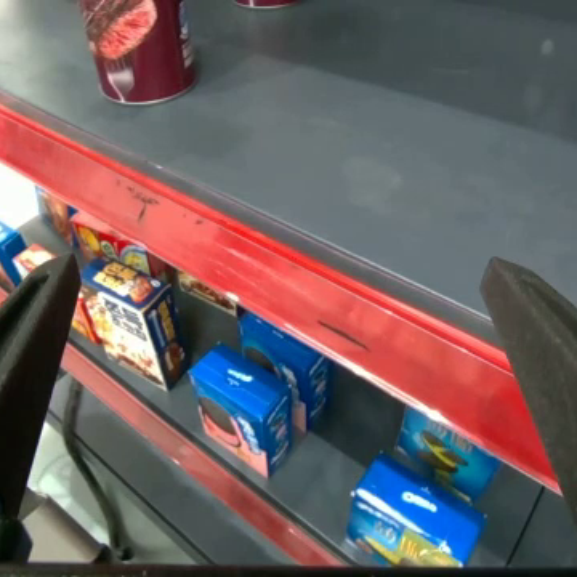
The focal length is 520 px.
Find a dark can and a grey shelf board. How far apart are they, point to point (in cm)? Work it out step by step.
Dark can: pixel (138, 29), depth: about 31.6 cm
Grey shelf board: pixel (427, 135), depth: about 29.9 cm
Offset in the image plane: about 18.3 cm
Depth offset = 31.6 - 29.9 = 1.7 cm
Total distance = sqrt(offset in the image plane^2 + depth offset^2) = sqrt(18.3^2 + 1.7^2) = 18.4 cm
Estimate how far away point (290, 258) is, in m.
0.250
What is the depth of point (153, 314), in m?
0.623
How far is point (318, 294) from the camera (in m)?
0.246
